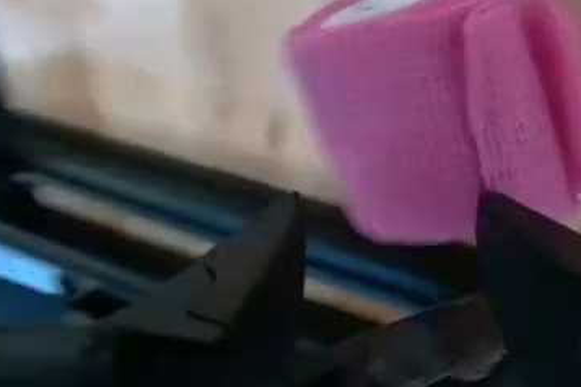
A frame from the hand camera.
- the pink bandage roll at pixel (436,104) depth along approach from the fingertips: 0.007 meters
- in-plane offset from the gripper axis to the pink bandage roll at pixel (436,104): right 0.008 meters, then up 0.023 meters
